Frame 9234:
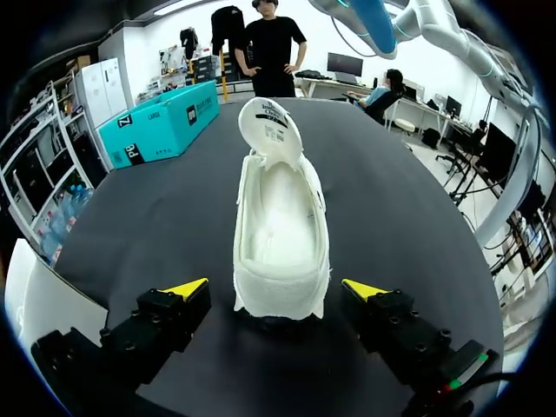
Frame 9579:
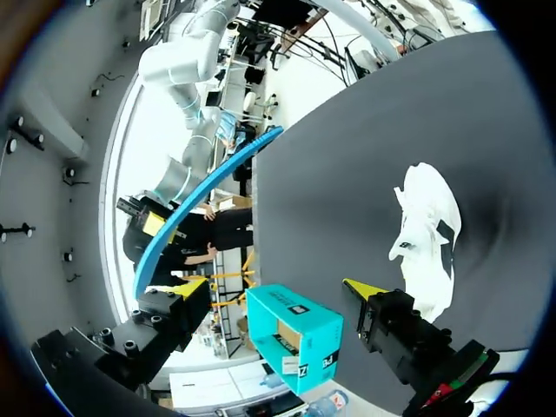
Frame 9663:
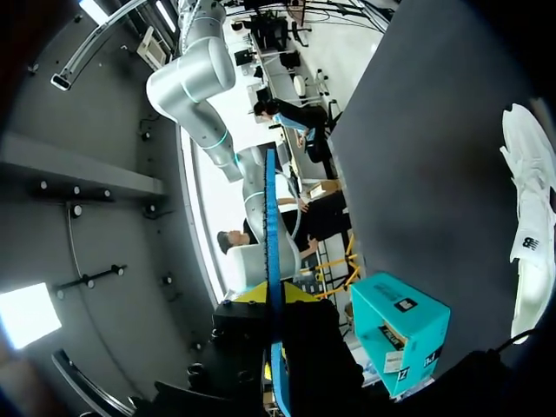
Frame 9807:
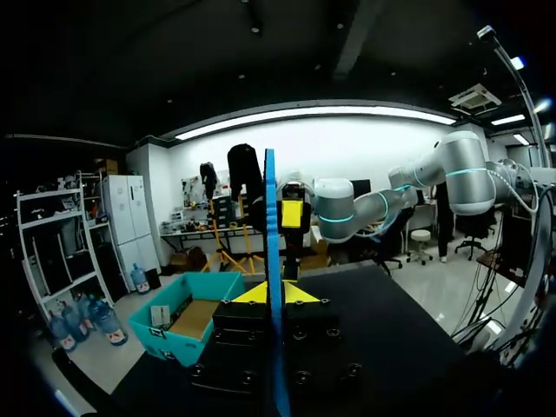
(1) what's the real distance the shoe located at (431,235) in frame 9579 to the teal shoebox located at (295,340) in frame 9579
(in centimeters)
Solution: 68.7
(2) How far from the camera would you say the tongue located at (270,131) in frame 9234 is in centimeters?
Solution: 15.8
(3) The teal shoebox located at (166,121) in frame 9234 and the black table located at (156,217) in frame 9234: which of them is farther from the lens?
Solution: teal shoebox
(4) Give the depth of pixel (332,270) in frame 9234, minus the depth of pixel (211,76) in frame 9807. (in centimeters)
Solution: -209.7
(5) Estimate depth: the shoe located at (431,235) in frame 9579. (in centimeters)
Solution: 20.1
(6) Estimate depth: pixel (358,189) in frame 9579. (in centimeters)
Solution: 43.3
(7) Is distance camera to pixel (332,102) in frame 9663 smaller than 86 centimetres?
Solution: nope
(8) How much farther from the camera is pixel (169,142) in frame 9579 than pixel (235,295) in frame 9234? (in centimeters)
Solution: 251.0
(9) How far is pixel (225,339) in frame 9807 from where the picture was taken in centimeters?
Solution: 6.4
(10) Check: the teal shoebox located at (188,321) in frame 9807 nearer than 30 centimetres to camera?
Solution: nope
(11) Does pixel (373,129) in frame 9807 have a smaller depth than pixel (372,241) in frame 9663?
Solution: nope
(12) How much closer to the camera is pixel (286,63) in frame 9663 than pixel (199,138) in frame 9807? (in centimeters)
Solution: 60.0
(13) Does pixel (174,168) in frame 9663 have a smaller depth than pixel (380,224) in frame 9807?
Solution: nope
